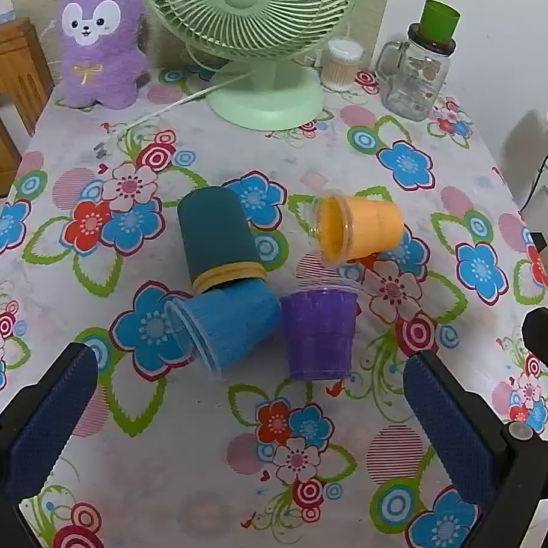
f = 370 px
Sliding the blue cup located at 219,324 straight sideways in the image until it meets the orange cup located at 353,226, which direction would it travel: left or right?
right
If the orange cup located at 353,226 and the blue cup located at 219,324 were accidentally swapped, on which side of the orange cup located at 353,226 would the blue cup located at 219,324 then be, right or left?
right
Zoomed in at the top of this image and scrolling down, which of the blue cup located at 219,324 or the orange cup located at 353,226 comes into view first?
the orange cup
